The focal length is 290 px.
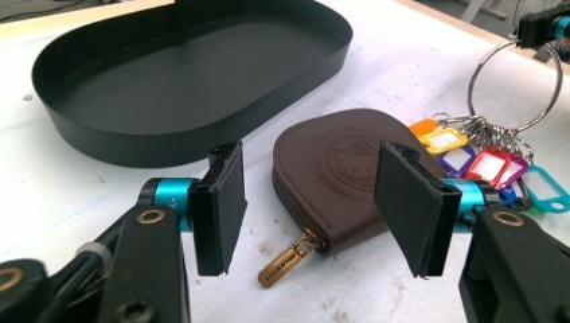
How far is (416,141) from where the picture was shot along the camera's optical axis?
20.6cm

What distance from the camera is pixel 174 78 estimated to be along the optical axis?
0.829ft

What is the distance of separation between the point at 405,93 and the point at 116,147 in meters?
0.26

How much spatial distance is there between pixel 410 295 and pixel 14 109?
285 mm

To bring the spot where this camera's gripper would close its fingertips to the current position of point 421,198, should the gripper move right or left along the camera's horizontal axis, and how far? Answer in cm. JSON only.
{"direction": "right", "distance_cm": 2.8}

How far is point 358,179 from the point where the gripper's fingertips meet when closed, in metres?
0.07

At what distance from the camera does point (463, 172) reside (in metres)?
0.23

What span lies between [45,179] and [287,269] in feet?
0.50

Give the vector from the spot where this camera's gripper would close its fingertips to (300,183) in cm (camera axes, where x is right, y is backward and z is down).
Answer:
(-0.1, -5.3, 0.5)

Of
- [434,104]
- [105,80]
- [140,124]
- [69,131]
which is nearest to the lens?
[69,131]

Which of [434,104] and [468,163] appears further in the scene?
[434,104]

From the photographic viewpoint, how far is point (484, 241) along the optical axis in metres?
0.07

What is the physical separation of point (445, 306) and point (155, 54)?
0.30 meters

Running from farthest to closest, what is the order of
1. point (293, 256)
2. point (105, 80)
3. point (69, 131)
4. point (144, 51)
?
point (144, 51), point (105, 80), point (69, 131), point (293, 256)

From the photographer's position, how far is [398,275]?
0.17m

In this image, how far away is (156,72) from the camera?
254mm

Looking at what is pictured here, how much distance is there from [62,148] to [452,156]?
11.35 inches

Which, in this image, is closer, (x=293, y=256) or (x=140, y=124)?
(x=293, y=256)

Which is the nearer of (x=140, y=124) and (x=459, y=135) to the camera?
(x=140, y=124)

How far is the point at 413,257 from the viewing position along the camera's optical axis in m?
0.08

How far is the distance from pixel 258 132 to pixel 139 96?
0.329 feet

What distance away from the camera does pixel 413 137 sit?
0.682 ft

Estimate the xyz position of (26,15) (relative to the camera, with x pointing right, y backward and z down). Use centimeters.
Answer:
(-128.7, -144.4, -72.6)

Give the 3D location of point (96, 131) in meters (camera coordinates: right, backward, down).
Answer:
(-0.107, -0.164, -0.017)

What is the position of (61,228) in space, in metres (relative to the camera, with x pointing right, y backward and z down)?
(-0.119, -0.154, 0.035)

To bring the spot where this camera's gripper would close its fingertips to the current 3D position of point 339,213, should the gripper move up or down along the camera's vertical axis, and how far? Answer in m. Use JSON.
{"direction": "down", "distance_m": 0.020}

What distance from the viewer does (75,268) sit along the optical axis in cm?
6.0
